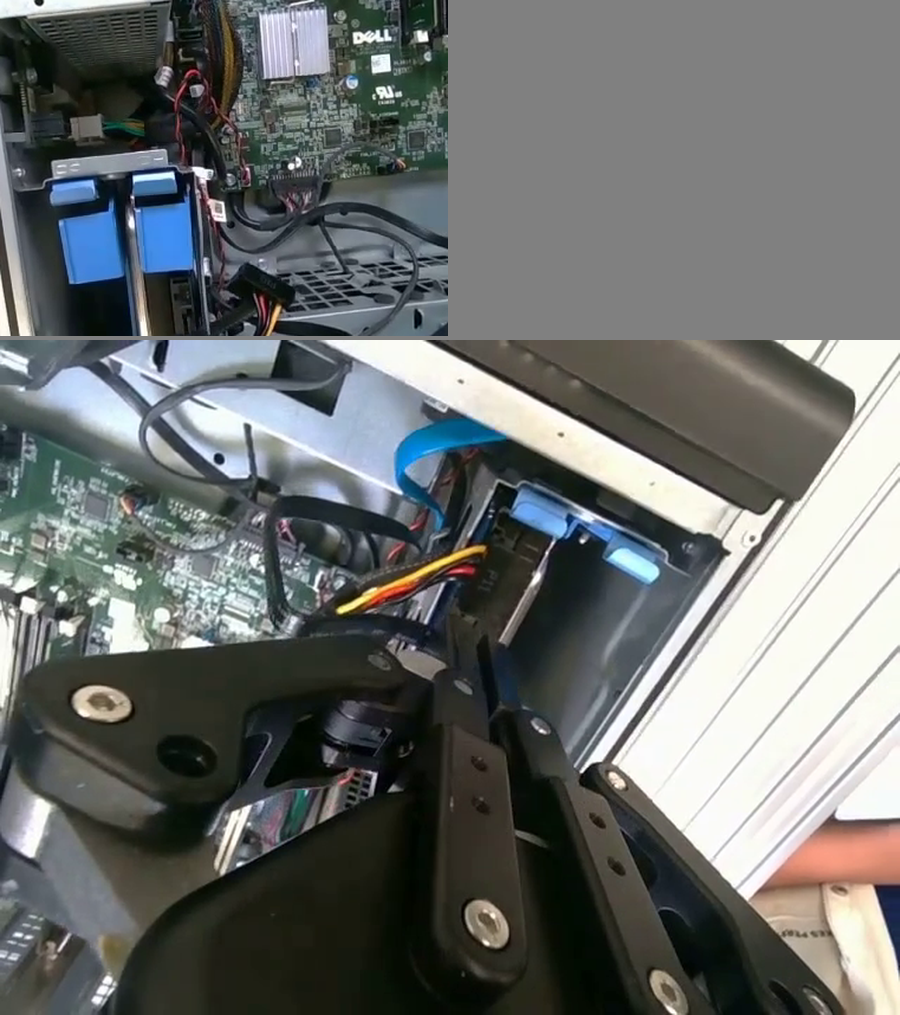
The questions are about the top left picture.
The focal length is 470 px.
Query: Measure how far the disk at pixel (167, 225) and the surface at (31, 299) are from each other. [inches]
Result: 2.5 inches
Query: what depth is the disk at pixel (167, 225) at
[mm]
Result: 178 millimetres
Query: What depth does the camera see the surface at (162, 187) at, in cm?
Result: 17.4 centimetres
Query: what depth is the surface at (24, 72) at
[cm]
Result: 18.5 centimetres
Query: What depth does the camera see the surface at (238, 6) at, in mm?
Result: 316 millimetres
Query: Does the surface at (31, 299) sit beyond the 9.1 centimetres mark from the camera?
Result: Yes
